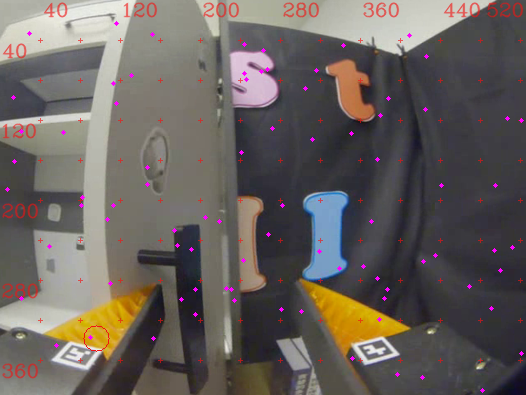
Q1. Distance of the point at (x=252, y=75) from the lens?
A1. From the lens, the point at (x=252, y=75) is about 29.7 inches away.

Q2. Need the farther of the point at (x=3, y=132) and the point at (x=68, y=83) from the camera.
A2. Between the point at (x=3, y=132) and the point at (x=68, y=83), the greater distance from the camera belongs to the point at (x=68, y=83).

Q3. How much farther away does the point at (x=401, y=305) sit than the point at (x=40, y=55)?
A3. Seen from the camera, the point at (x=401, y=305) lies further off than the point at (x=40, y=55) by about 23.0 inches.

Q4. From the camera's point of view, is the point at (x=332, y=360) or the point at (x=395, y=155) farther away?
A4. Of the point at (x=395, y=155) and the point at (x=332, y=360), the one sitting further away is the point at (x=395, y=155).

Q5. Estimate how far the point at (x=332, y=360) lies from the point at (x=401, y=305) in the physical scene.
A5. The distance from the point at (x=401, y=305) to the point at (x=332, y=360) is 41.7 inches.

